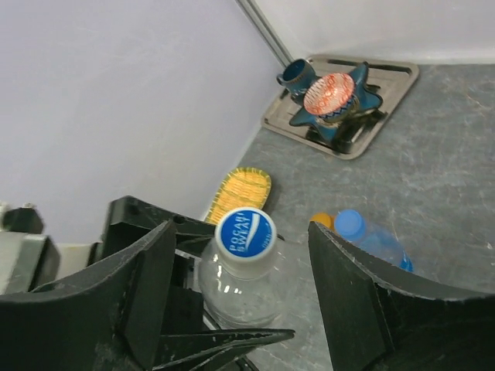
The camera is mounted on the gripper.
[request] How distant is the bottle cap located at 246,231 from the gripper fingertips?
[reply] My estimate: 0.5 centimeters.
